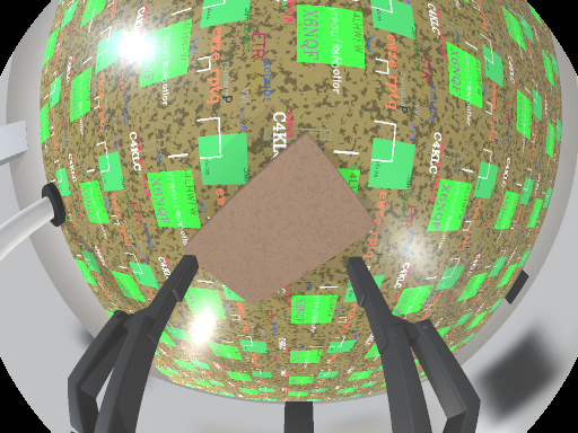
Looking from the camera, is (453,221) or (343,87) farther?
(453,221)

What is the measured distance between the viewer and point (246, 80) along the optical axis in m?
0.148

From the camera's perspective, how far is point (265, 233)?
177 mm

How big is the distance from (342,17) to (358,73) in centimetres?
6.4

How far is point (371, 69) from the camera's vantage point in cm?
13.9

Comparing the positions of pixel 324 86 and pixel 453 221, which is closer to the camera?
pixel 324 86

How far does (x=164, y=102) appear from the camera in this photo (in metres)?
0.152

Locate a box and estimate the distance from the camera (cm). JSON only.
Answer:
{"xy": [281, 223], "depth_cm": 17.3}

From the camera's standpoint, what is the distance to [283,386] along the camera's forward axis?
0.439 metres

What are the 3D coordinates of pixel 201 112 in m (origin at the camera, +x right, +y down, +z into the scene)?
(-0.083, -0.099, 0.160)

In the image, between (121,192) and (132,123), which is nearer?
(132,123)

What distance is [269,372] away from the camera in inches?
15.19

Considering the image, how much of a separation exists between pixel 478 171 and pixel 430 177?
0.089 meters

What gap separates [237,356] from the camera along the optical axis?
0.350m

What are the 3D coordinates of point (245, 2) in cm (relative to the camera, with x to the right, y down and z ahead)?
(-4.2, -20.5, 10.9)

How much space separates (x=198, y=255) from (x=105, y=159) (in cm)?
18.5

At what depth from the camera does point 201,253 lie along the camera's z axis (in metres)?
0.189

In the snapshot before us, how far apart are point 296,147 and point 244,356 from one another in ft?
1.375
